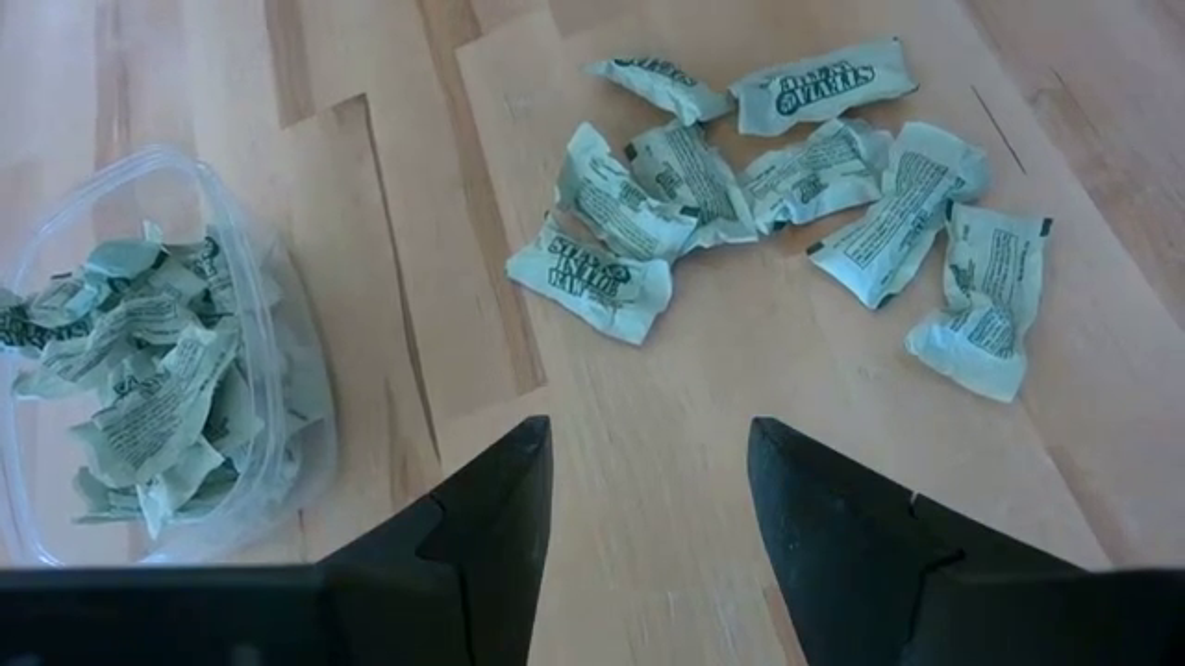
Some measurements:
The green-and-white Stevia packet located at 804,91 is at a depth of 0.20 m.
